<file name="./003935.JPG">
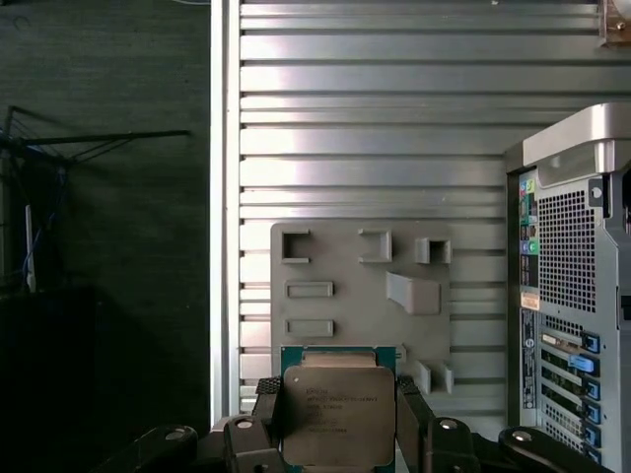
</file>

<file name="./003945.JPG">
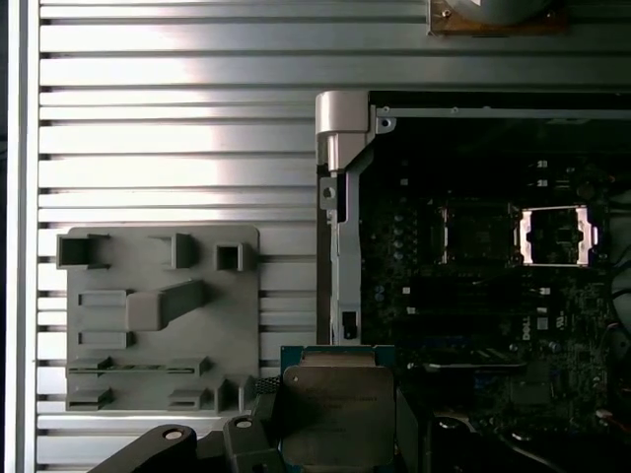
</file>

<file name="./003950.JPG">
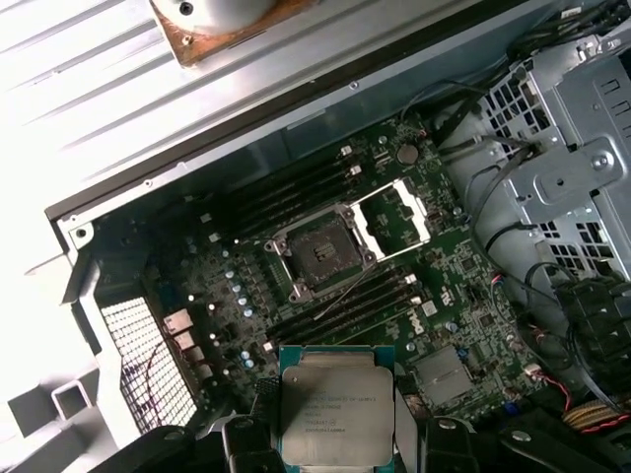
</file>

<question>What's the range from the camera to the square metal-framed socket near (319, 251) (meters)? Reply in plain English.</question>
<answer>0.381 m from the camera.</answer>
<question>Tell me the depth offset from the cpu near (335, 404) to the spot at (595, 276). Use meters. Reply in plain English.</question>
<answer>0.193 m, approximately.</answer>
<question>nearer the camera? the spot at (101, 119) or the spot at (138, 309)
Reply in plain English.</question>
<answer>The spot at (138, 309) is nearer.</answer>
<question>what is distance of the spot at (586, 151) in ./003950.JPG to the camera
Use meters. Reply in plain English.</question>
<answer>Estimated at 0.301 m.</answer>
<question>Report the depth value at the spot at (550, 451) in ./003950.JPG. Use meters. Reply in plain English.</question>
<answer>That's 0.098 m.</answer>
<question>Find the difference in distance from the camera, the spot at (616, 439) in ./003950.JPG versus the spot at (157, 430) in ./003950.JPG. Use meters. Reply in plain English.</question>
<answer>That's about 0.206 m.</answer>
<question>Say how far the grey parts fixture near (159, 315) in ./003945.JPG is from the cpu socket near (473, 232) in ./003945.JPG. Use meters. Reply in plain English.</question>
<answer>roughly 0.325 m</answer>
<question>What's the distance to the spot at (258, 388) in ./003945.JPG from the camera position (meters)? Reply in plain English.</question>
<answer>Around 0.439 m.</answer>
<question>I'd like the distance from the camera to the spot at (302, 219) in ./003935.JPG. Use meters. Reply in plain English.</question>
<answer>0.488 m or so.</answer>
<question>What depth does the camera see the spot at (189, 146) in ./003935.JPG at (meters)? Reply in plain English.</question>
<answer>The camera is 1.342 m from the spot at (189, 146) in ./003935.JPG.</answer>
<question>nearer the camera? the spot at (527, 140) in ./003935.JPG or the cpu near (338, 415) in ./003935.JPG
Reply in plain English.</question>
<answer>It's the cpu near (338, 415) in ./003935.JPG.</answer>
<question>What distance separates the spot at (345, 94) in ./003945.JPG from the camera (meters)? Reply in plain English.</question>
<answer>About 0.279 m from the camera.</answer>
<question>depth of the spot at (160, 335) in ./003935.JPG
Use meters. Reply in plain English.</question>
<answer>1.315 m.</answer>
